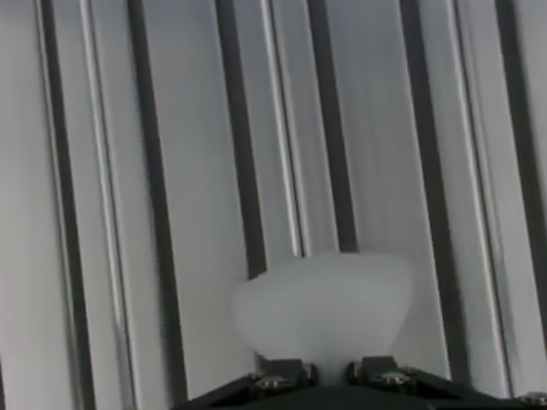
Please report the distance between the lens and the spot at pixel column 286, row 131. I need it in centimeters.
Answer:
30.1 cm
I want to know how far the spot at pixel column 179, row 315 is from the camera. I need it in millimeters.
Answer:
305 mm
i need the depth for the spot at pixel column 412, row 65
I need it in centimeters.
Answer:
29.2 cm
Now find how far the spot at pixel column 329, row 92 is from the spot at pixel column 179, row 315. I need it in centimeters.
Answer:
11.6 cm
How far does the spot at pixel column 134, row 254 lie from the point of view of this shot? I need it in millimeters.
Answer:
309 mm
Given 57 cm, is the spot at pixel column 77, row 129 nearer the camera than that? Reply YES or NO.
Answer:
YES
